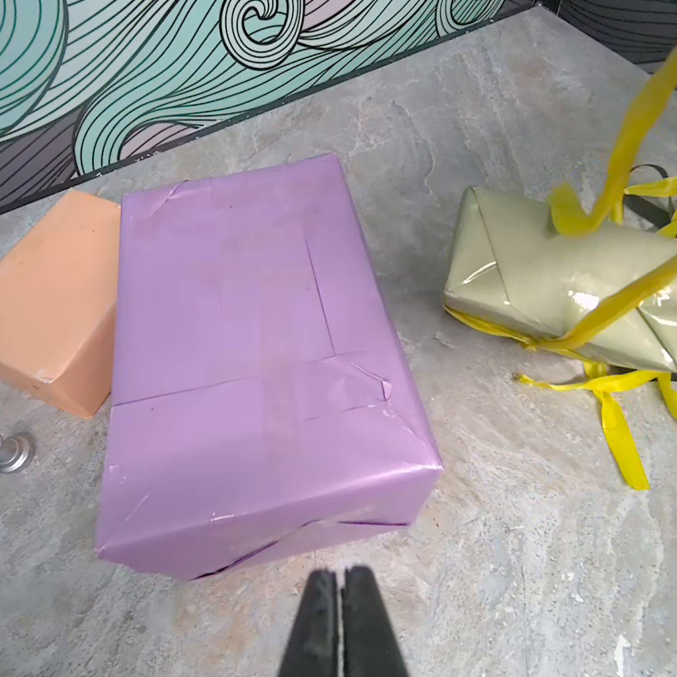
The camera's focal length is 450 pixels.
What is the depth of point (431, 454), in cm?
22.5
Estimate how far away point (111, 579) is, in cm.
32.0
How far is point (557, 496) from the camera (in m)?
0.338
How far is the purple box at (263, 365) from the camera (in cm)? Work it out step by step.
Real size ≈ 16.1 cm
Opposite edges: (112, 395), (397, 339)
Size in the image = √((397 - 112)² + (395 - 339)²) = 290 px
Distance = focal length · real size / size in the image = 450 · 16.1 / 290 = 25.0 cm
